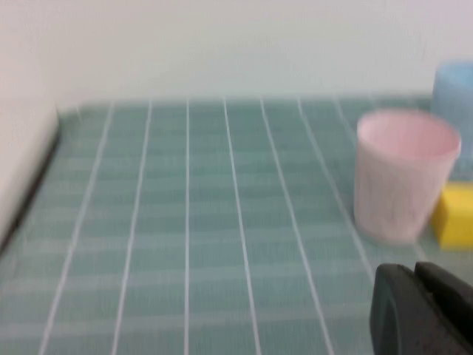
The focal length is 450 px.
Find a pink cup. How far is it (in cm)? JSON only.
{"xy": [408, 151], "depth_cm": 39.2}
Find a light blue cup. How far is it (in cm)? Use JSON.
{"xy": [452, 96], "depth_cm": 45.2}
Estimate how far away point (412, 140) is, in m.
0.387
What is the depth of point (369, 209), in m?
0.381
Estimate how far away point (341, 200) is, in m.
0.422
